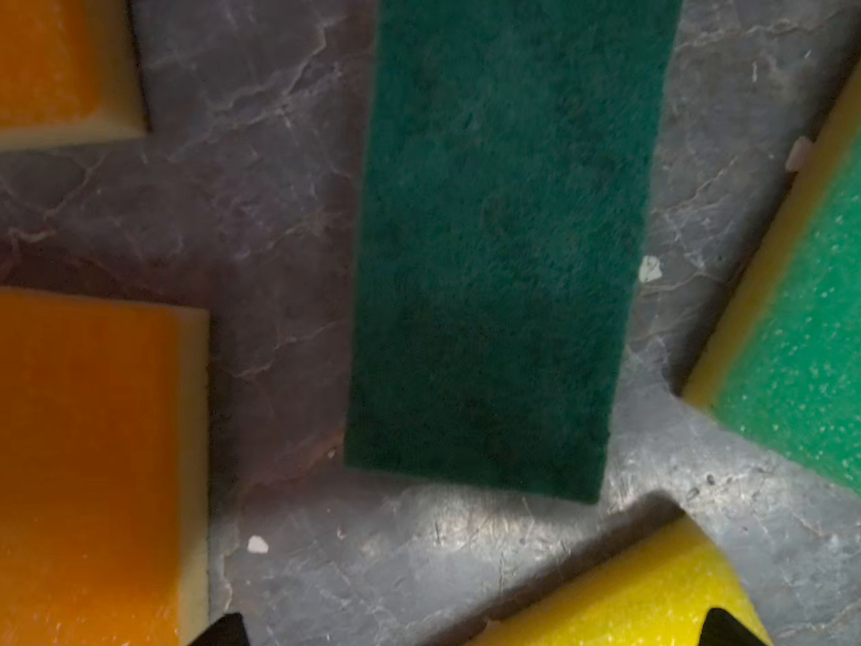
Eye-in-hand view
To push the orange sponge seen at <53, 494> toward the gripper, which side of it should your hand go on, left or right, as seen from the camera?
left
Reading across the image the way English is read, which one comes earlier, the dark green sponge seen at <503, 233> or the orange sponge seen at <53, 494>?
the orange sponge
